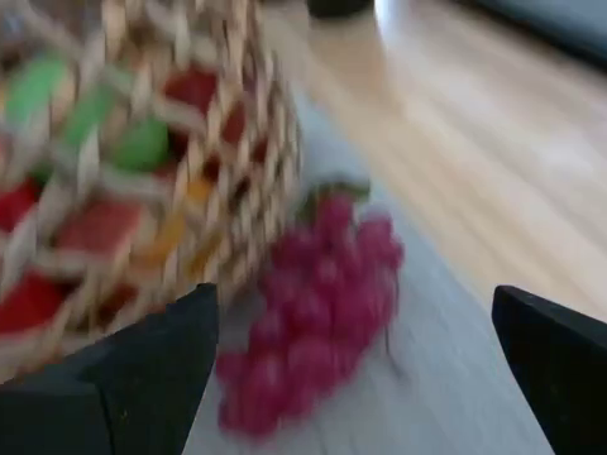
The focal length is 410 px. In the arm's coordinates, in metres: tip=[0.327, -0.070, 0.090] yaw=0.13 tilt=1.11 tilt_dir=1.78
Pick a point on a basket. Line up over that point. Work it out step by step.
Basket: pixel (127, 42)
Where the gripper would land: (382, 419)
Gap right in the picture ≈ -0.059 m
Gap up in the picture ≈ 0.058 m
Picture right, in the arm's axes = (cos(yaw), sin(yaw)) = (cos(0.13), sin(0.13)) = (0.992, 0.130)
Picture up, in the arm's axes = (-sin(yaw), cos(yaw)) = (-0.130, 0.992)
Move = gap right × picture right + gap up × picture up = -0.059 × (0.992, 0.130) + 0.058 × (-0.130, 0.992) = (-0.066, 0.050) m
New position = tip + move = (0.327, -0.070) + (-0.066, 0.050) = (0.261, -0.020) m
Length of the move = √((-0.066)² + 0.050²) = 0.083 m
Lined up before the move (within 0.02 m)? 0.083 ≥ 0.02, so no
